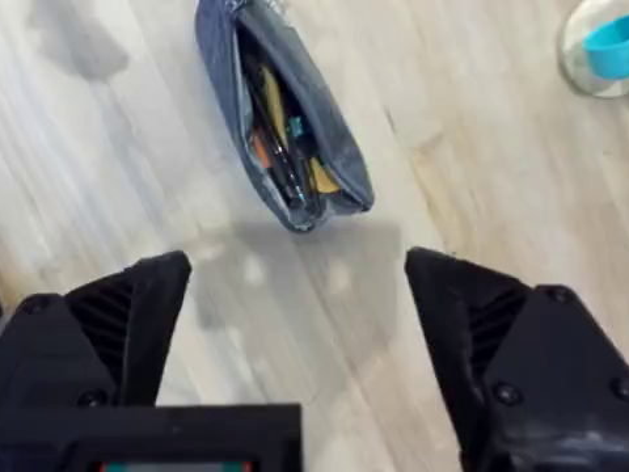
At what distance from the camera does the teal cup @ 628,42 appear? About 39.7 cm.
Not the pixel distance, the real one: how far is the teal cup @ 628,42 from point 68,185? About 49.6 cm.
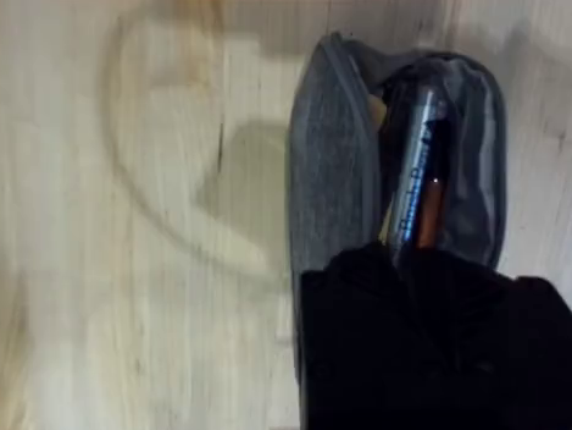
At what distance from the camera does the grey lining spread wide @ 329,180 appear? About 22.4 cm.
Not the pixel distance, the real one: how far is the grey lining spread wide @ 329,180 from point 272,270? About 10.1 cm.
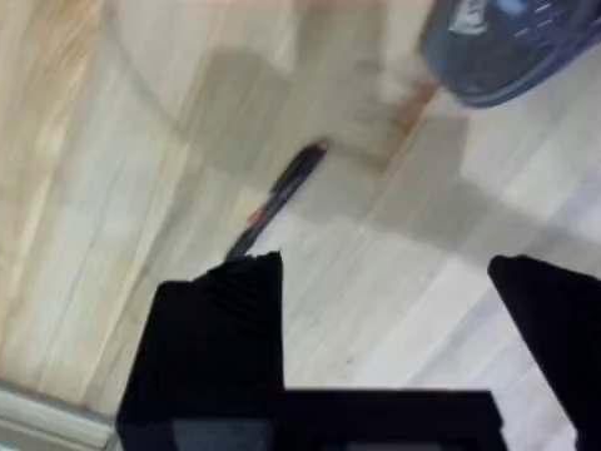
At what distance from the camera does the bag @ 512,44 appear? About 24.6 cm.
Not the pixel distance, the real one: how far is the bag @ 512,44 from the pen @ 277,202? About 18.8 cm.
